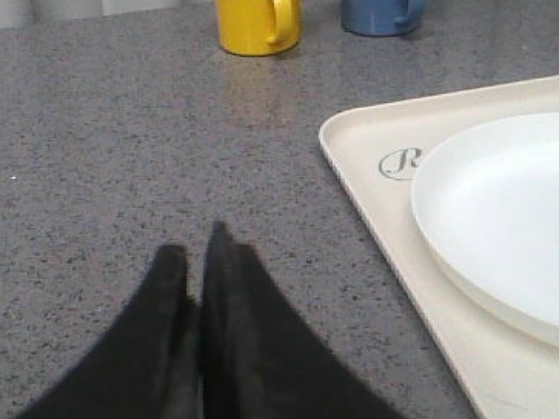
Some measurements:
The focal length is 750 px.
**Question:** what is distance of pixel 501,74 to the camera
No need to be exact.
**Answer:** 0.55 m

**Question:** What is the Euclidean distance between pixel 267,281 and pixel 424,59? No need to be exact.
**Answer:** 0.50 m

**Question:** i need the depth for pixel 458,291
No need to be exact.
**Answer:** 0.36 m

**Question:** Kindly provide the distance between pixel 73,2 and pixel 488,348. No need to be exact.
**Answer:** 0.53 m

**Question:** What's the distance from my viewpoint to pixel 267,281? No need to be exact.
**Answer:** 0.11 m

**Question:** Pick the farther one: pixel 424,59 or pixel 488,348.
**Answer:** Pixel 424,59

